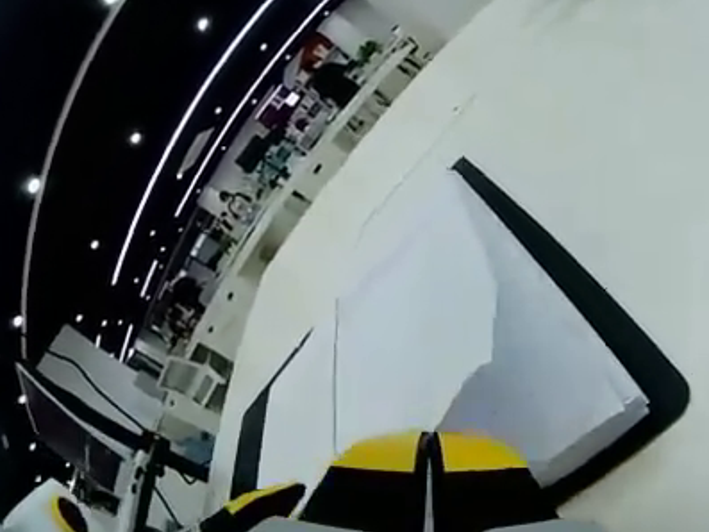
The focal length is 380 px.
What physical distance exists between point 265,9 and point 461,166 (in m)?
5.191

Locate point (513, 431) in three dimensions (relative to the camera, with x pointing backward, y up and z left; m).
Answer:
(-0.134, -0.069, -0.063)

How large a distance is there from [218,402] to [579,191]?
138.49 inches

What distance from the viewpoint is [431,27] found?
222.2 cm

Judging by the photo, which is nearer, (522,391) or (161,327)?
(522,391)

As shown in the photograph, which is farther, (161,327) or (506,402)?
(161,327)

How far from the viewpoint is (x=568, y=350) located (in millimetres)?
133

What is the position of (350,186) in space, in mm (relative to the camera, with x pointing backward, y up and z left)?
(-769, 163, 10)

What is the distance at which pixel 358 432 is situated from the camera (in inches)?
9.32

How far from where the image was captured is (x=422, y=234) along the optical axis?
12.63 inches

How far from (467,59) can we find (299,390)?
0.630 meters

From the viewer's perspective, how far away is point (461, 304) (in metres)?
0.217

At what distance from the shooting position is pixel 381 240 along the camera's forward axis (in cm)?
43.2

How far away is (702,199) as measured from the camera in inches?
4.39

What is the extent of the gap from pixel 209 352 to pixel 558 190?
10.794 ft

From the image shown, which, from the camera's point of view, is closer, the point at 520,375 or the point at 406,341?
the point at 520,375

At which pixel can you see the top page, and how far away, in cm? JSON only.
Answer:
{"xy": [417, 313], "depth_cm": 25.5}

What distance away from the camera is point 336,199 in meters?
0.821
